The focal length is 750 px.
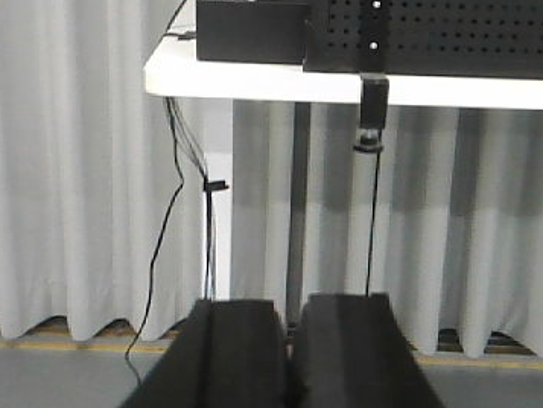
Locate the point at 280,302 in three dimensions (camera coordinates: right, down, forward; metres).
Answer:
(0.021, 0.225, 1.739)

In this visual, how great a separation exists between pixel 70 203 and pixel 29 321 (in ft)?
1.133

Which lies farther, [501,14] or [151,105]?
[151,105]

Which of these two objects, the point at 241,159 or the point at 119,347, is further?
the point at 119,347

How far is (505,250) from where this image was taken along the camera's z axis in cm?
173.8

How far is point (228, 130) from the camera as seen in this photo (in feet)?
3.652

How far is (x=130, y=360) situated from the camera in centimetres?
177.0

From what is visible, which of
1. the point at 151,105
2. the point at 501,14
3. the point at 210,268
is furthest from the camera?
the point at 151,105

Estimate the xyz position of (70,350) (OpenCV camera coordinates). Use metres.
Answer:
(-0.468, 0.341, 1.795)

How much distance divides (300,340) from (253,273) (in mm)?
1668

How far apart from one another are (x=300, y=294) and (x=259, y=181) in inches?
11.16

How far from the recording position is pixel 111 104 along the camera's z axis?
1623 mm

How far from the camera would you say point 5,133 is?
1.640 m

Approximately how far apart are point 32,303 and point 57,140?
16.76 inches

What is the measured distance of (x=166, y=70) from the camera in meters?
0.839

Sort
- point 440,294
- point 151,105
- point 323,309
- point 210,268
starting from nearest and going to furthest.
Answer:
point 323,309
point 210,268
point 151,105
point 440,294

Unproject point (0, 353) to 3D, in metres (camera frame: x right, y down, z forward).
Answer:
(-0.624, 0.344, 1.780)

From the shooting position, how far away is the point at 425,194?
5.431 ft

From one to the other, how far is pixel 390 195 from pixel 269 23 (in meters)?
0.851

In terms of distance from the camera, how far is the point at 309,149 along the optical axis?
5.284 ft

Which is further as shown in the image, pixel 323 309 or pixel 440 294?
pixel 440 294

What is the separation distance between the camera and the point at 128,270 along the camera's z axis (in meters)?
1.780

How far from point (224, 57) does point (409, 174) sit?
0.853m
